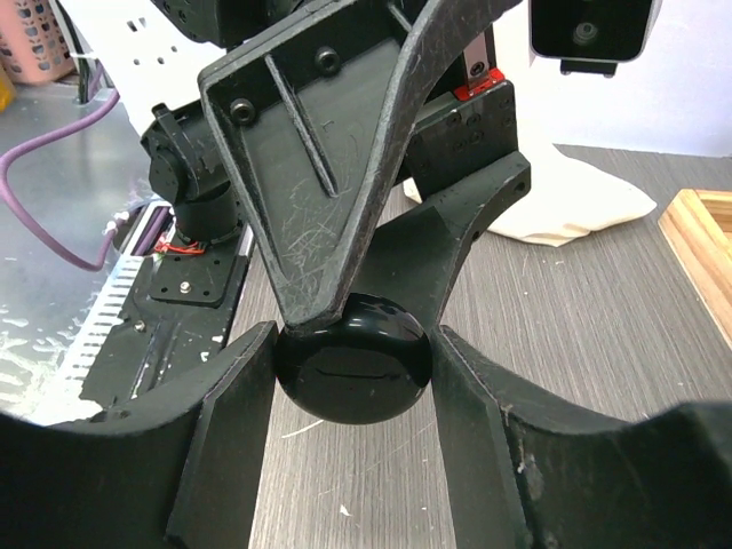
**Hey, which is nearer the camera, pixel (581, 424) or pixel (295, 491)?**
Pixel (581, 424)

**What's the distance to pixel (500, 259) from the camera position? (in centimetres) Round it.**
49 centimetres

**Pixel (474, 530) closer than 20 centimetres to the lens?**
Yes

